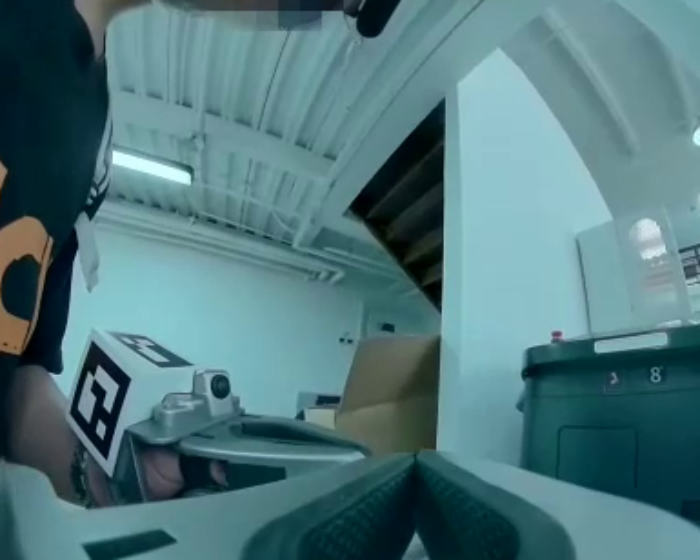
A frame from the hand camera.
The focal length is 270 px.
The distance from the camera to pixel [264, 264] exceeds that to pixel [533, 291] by 8 feet.
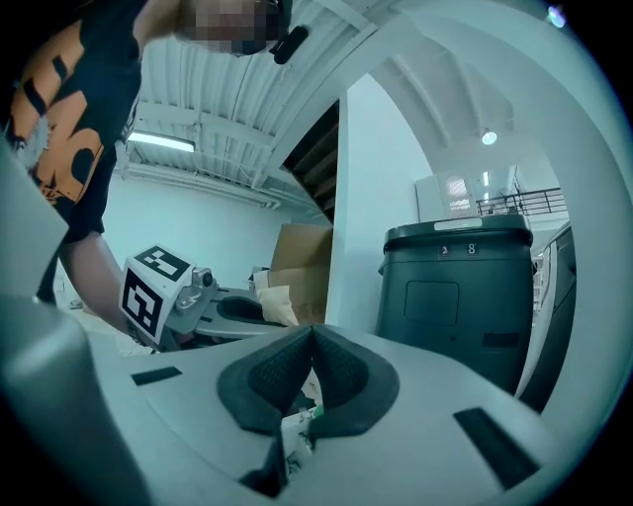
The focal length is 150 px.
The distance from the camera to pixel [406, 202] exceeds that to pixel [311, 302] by 1 foot.
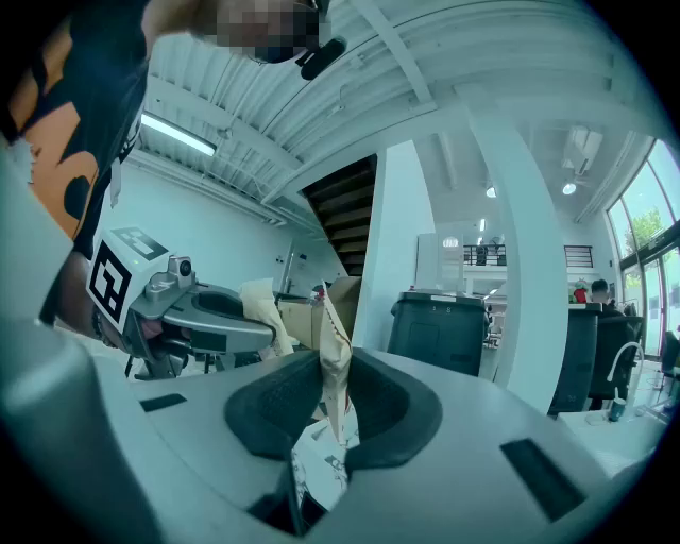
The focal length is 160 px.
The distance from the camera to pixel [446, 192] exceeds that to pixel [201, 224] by 7 feet.
